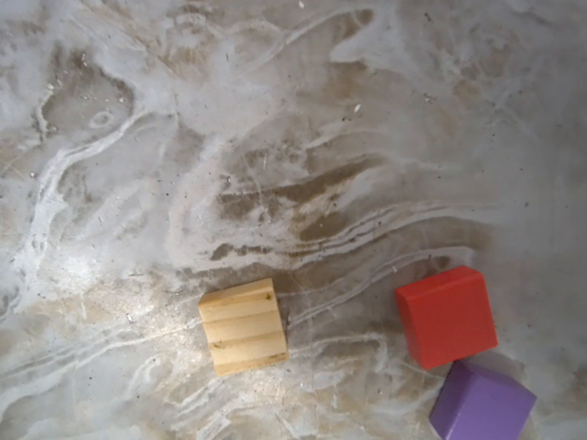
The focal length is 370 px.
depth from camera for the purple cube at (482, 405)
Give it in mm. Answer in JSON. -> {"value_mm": 149}
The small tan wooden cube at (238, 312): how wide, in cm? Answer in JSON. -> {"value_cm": 2.9}
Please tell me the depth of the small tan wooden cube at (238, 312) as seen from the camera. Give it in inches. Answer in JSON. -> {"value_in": 5.6}
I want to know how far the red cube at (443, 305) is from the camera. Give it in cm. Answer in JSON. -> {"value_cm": 14.1}
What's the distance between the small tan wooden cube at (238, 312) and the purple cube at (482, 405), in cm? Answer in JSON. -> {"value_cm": 10.5}
